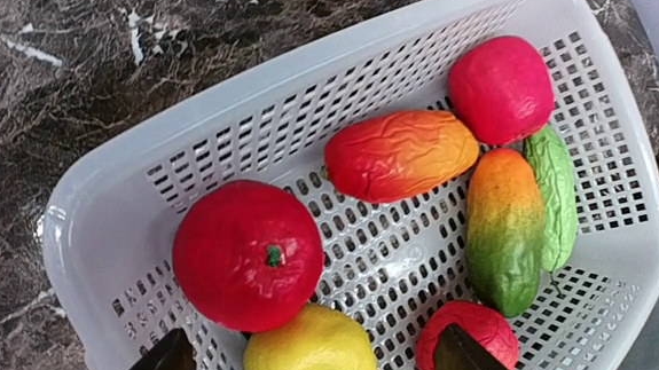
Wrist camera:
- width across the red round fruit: 2.7 inches
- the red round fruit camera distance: 6.3 inches
